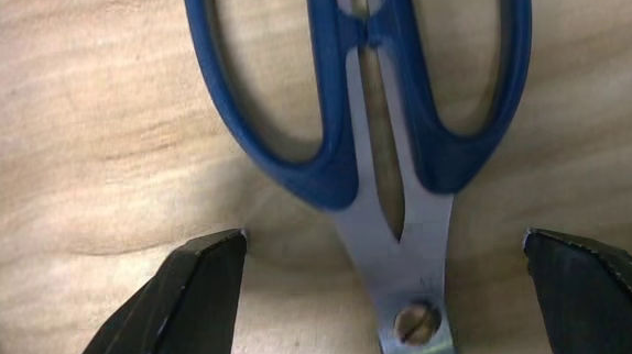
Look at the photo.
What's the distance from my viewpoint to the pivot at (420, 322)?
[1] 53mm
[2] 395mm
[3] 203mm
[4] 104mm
[4]

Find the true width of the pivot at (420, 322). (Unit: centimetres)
1.2cm

